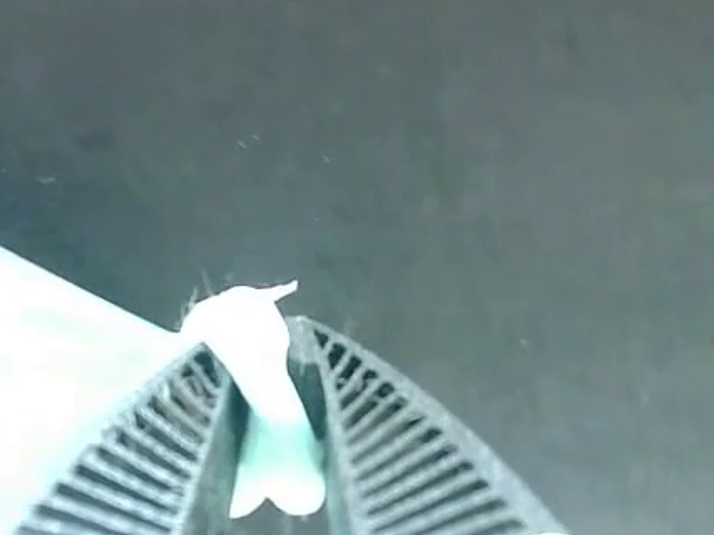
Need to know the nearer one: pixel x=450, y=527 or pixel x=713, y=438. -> Pixel x=450, y=527
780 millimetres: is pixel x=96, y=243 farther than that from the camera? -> No
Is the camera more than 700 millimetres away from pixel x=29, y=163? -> No
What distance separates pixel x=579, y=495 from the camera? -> Approximately 326 millimetres
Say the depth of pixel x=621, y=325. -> Approximately 348 millimetres
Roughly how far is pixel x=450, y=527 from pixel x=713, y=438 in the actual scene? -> Approximately 286 millimetres
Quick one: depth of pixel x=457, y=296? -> Approximately 347 millimetres
